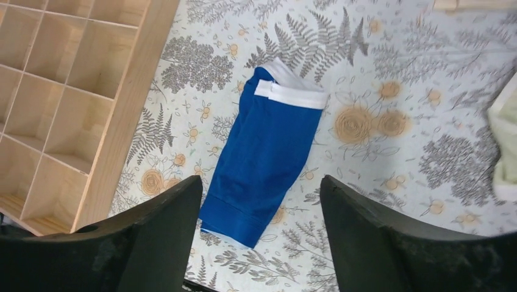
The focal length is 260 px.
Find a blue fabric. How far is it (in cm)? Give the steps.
Pixel: (264, 153)
Edge pixels: (234, 239), (282, 103)
Span in the image = √((282 - 234)² + (239 - 103)²) = 144 px
True span ≈ 16.1 cm
Distance from the camera = focal length · true span / span in the image = 260 · 16.1 / 144 = 29.1 cm
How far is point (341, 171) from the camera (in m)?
0.303
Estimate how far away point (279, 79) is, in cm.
31.6
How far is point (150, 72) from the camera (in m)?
0.402
